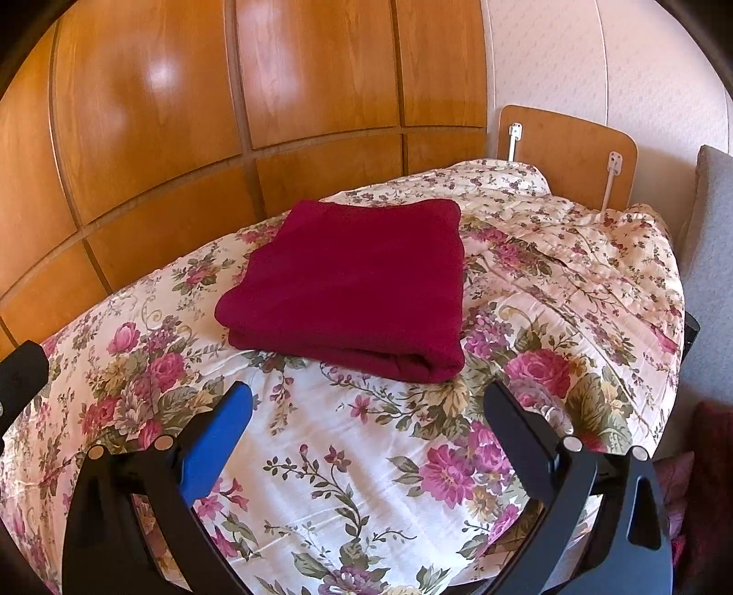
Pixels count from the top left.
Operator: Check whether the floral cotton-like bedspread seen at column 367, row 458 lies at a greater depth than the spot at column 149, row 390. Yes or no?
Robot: No.
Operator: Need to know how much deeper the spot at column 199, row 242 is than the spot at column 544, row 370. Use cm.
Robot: 29.0
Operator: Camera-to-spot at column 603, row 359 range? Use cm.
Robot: 18.6
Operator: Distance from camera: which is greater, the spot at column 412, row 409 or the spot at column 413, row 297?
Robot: spot at column 413, row 297
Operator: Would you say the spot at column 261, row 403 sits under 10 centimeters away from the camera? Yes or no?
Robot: No.
